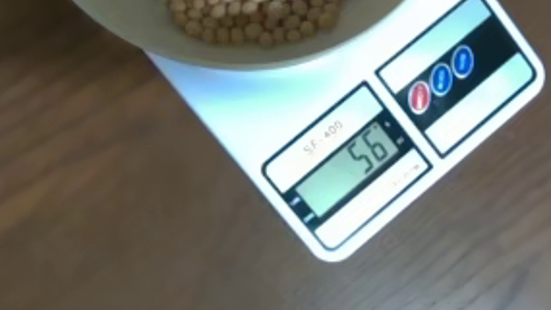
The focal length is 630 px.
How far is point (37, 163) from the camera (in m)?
0.312
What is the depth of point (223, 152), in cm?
32.0
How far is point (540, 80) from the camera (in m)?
0.324
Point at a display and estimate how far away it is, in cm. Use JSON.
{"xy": [368, 152], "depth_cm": 31.1}
